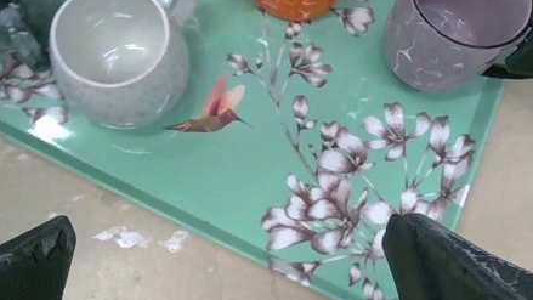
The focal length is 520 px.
1. Which side of the white mug at x=119, y=50 needs a block so the lilac mug at x=459, y=20 can't slide sideways into it, right or left, from the camera's view?
right
2. If every pixel's x is replaced by image width minus x, does the lilac mug at x=459, y=20 then sit to the right or left of the white mug at x=119, y=50?
left
